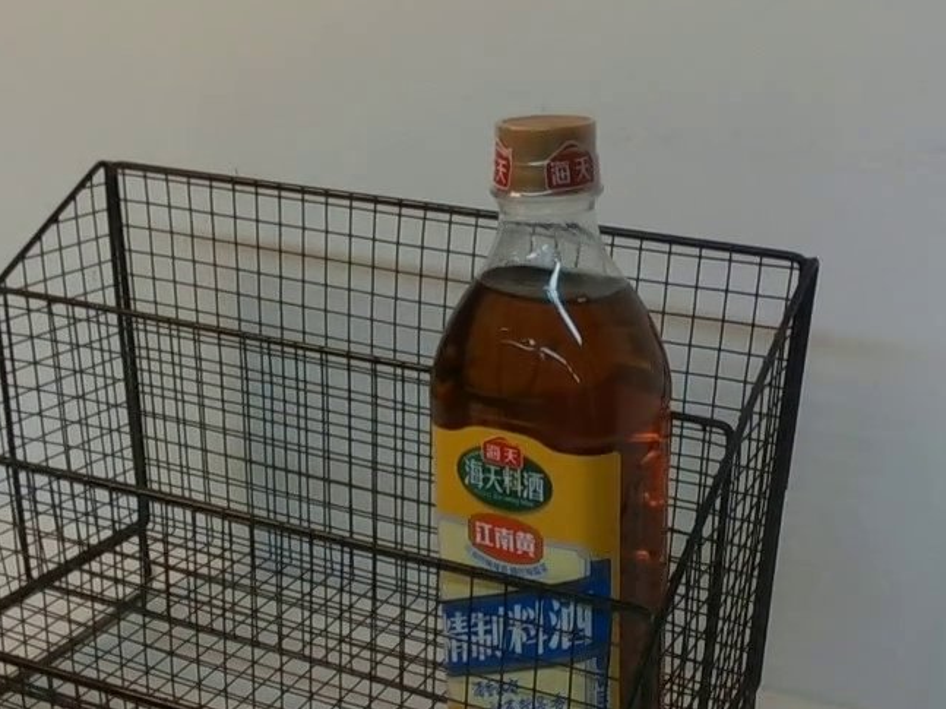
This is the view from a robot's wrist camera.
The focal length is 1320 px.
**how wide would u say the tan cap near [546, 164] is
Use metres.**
Best guess: 0.033 metres.

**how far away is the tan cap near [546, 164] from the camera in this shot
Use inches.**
Close to 16.9 inches.

